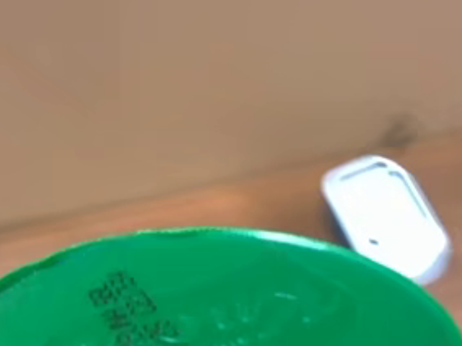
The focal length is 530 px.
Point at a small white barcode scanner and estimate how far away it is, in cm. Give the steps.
Position in the image: (384, 214)
Endpoints: (352, 162), (425, 284)
Apparent size = sqrt((425 - 352)**2 + (284 - 162)**2) = 142 px
Real size ~ 15.5 cm
Depth = focal length * real size / apparent size = 530 * 15.5 / 142 = 57.9 cm
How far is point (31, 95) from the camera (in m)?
0.519
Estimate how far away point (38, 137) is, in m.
0.562
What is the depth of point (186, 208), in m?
0.683
